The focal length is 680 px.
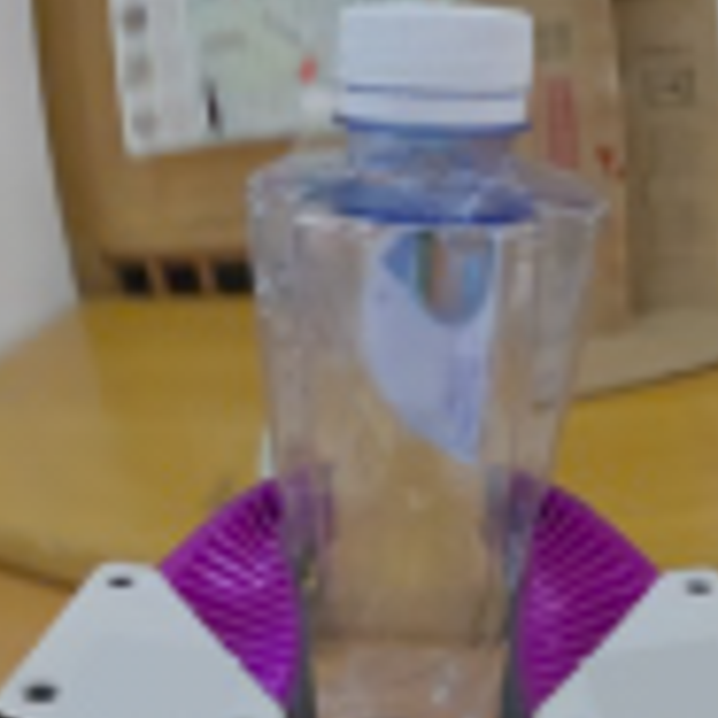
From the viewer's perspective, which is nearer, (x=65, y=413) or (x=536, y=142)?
(x=536, y=142)

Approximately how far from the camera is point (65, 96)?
781mm

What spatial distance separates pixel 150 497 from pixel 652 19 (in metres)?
0.532

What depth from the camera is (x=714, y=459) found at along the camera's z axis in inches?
14.77

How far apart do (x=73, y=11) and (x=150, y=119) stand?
0.615 ft

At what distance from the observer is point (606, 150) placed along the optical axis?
0.480m

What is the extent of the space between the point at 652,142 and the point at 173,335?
506mm

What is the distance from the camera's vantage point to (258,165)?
2.559 feet

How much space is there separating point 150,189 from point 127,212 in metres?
0.050

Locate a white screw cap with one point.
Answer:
(436, 65)

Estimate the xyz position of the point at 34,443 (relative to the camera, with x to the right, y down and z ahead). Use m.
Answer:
(-0.259, 0.079, 0.497)

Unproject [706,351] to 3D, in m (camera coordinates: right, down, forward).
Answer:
(0.272, 0.004, 0.486)

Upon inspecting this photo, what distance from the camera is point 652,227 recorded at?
55.0cm

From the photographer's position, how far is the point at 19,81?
27.11 inches

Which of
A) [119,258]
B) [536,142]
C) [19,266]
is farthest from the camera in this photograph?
[119,258]

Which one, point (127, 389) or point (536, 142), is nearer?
point (536, 142)

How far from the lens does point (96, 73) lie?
75.9 cm

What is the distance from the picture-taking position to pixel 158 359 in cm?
64.1
